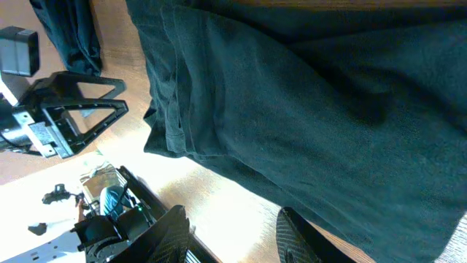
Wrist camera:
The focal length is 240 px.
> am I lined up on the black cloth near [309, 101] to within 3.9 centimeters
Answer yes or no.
No.
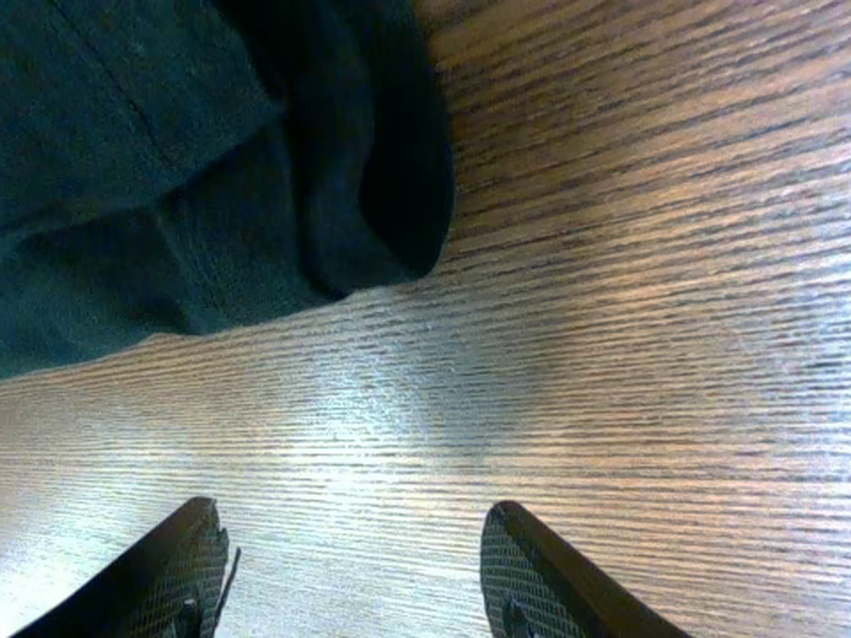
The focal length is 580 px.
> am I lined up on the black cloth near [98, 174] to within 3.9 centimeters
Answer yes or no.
No.
